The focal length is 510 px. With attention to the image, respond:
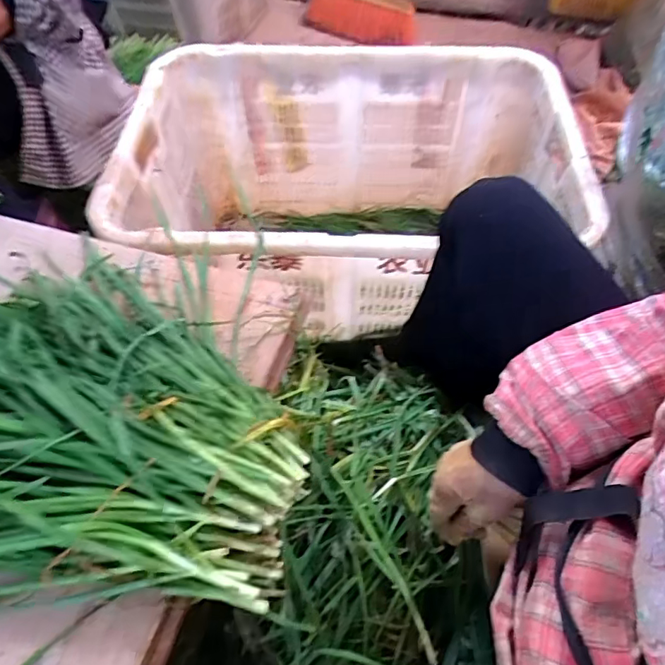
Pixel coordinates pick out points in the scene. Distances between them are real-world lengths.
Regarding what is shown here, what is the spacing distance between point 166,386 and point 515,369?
0.299m

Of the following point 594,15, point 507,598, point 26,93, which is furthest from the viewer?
point 594,15

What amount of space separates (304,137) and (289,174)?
93 millimetres

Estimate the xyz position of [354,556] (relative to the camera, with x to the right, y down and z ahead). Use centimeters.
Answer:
(2.2, 22.4, 51.0)

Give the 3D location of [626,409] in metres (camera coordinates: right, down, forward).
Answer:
(0.223, 0.058, 0.386)

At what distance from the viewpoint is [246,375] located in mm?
486

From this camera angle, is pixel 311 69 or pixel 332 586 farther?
pixel 311 69

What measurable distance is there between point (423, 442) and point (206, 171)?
0.785m

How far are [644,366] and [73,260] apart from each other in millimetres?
568

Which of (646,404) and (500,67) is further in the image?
(500,67)

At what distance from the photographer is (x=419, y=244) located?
2.033ft

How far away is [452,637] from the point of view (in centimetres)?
53.8

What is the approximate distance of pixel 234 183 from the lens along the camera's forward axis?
108.1 cm

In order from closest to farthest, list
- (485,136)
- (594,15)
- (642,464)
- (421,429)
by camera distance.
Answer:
(642,464) → (421,429) → (485,136) → (594,15)

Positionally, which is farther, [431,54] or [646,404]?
[431,54]

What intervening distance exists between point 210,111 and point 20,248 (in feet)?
1.645

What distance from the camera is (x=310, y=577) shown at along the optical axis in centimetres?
52.4

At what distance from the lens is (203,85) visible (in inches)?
34.94

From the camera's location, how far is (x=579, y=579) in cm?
33.2

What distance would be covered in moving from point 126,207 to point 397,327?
1.443 ft

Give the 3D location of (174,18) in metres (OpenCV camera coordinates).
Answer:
(-0.447, -0.887, 1.437)

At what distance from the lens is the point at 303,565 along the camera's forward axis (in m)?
0.514

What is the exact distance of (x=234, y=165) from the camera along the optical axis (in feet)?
3.458
